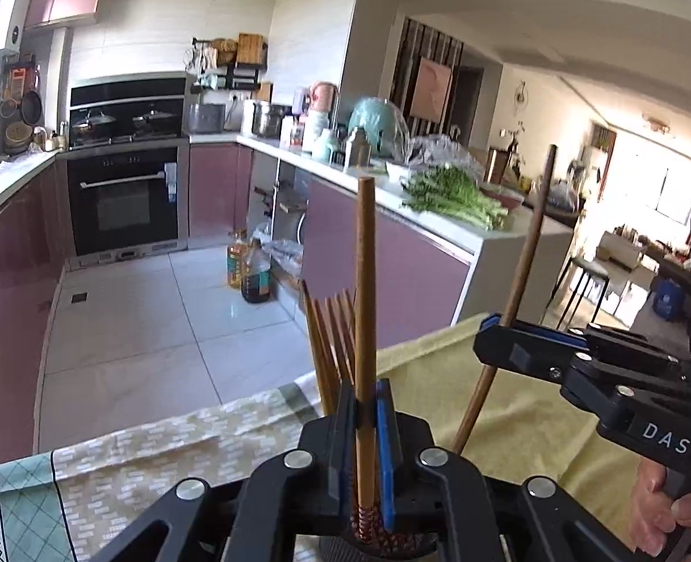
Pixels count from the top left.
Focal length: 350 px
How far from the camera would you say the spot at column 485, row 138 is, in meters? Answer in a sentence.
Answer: In camera coordinates, the spot at column 485, row 138 has a depth of 4.06 metres.
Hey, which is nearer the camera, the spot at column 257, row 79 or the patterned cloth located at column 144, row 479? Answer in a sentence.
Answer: For the spot at column 257, row 79 versus the patterned cloth located at column 144, row 479, closer to the camera is the patterned cloth located at column 144, row 479.
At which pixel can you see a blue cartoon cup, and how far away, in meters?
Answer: I can't answer that: there isn't a blue cartoon cup in the photo.
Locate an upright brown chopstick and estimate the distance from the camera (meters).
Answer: column 364, row 297, 0.11 metres
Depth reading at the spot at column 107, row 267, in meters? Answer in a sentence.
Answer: The distance from the camera to the spot at column 107, row 267 is 1.93 metres.
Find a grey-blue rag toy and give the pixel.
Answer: I don't see any grey-blue rag toy in this image.
